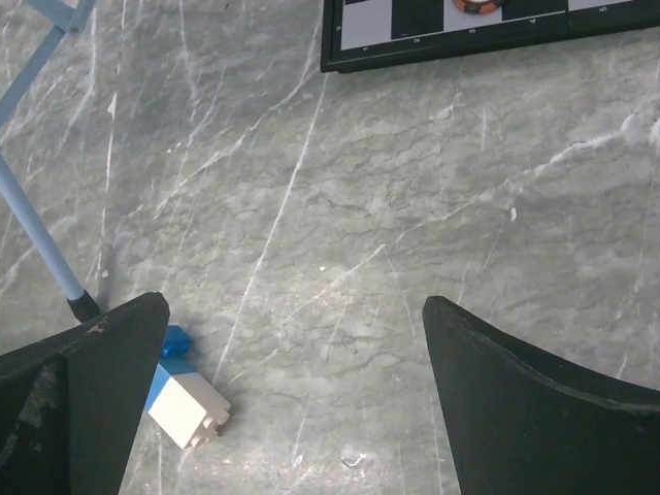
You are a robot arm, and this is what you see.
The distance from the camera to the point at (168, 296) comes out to 35.7 centimetres.
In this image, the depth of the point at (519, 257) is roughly 27.8 centimetres.
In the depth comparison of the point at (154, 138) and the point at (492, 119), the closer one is the point at (492, 119).
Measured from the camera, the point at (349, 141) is 32.9 centimetres away.
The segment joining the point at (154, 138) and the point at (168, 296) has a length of 14.4 centimetres.
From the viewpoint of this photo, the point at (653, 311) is 25.1 centimetres away.
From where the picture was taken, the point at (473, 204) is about 29.2 centimetres away.
